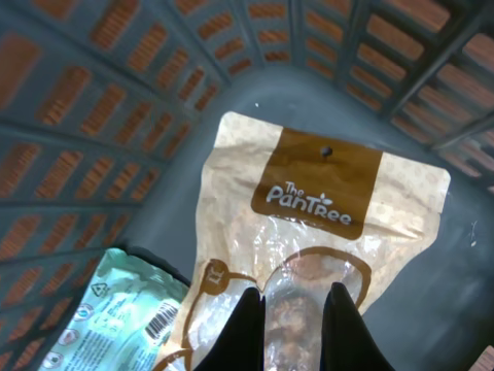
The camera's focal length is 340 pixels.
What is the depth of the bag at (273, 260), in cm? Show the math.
Physical size ≈ 13.0 cm
Endpoints: (198, 242), (386, 288)
Size in pixels = sqrt((386 - 198)^2 + (288 - 242)^2) = 194 px
Distance from the camera = focal length * physical size / size in pixels = 340 * 13.0 / 194 = 22.8 cm
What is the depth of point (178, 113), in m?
0.20
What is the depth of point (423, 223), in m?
0.21
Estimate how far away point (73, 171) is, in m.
0.16
